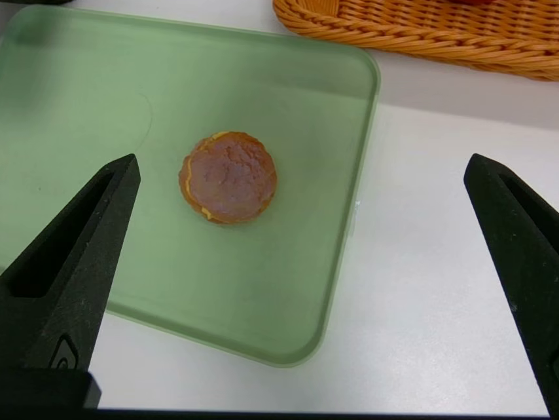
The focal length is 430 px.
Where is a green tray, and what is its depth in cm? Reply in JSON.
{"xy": [113, 84], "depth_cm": 41.3}
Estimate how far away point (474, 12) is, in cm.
34.3
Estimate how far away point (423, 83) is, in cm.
35.7
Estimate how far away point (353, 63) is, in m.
0.369
